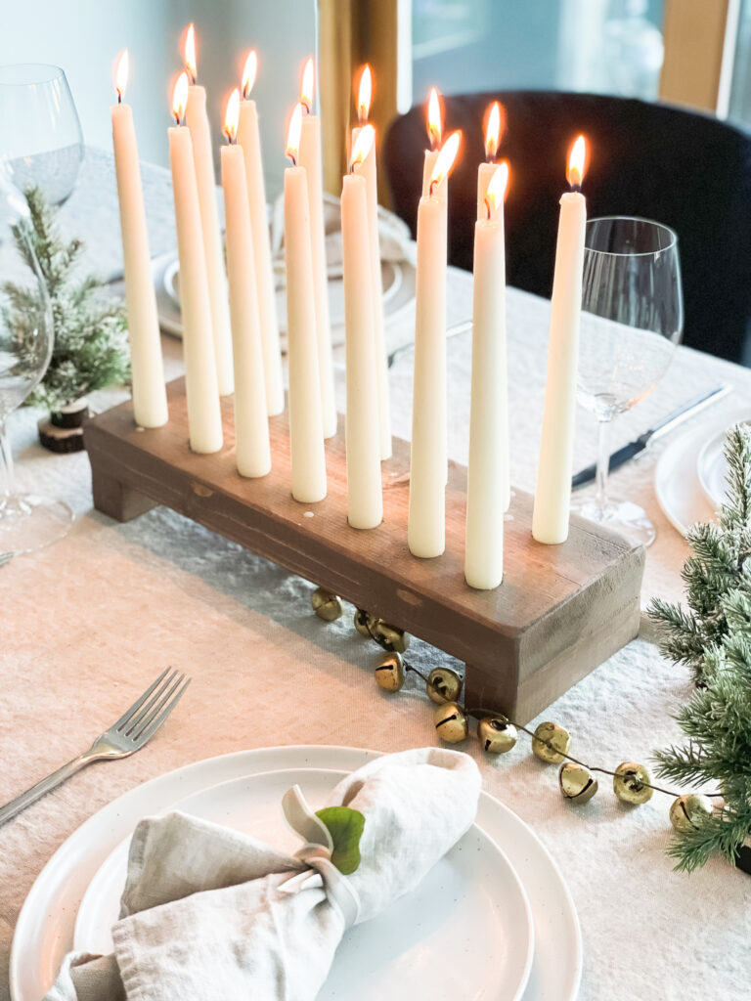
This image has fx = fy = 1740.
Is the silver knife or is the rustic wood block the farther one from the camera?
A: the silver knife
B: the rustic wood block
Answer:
A
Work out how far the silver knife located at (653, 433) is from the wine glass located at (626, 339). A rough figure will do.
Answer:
0.2 m
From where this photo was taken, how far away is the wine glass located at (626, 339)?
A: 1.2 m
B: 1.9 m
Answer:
A
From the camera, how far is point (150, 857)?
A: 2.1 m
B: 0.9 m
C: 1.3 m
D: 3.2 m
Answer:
B
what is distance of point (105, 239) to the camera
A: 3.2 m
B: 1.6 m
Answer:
B
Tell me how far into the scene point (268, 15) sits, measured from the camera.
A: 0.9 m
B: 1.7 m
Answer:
B
